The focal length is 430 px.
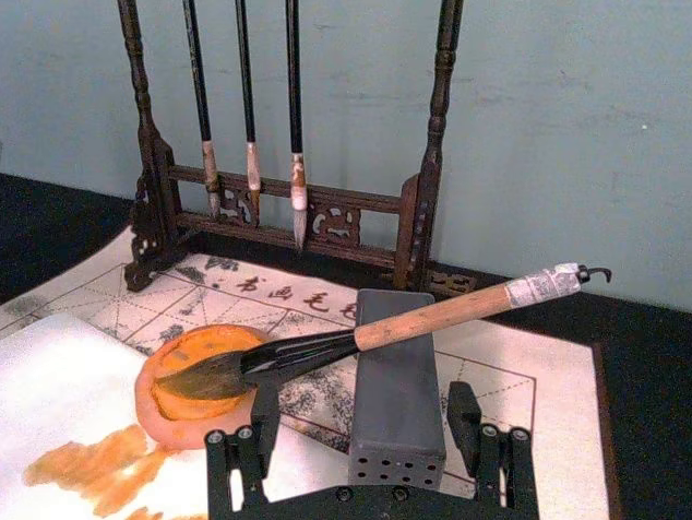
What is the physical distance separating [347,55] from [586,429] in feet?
1.19

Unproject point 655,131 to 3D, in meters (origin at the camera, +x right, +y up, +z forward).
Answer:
(0.244, 0.101, 0.337)

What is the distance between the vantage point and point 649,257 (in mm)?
380

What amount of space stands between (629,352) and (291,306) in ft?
0.91

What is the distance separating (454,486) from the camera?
239 mm

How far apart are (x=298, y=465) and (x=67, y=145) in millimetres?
602

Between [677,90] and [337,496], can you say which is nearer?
[337,496]

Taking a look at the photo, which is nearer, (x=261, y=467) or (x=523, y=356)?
(x=261, y=467)

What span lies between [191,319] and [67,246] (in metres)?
0.23

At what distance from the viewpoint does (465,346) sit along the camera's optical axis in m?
0.34

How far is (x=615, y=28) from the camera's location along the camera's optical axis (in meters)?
0.32

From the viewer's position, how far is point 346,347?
232 mm

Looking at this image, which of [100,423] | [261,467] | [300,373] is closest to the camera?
[261,467]

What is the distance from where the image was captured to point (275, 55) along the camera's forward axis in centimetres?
43.2

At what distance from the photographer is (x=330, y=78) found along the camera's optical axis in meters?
0.42

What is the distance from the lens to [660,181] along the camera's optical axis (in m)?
0.35

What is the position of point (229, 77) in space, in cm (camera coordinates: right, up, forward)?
(-12.6, 19.9, 46.4)

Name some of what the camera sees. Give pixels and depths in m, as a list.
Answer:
- rectangular block (397,386): 0.222 m
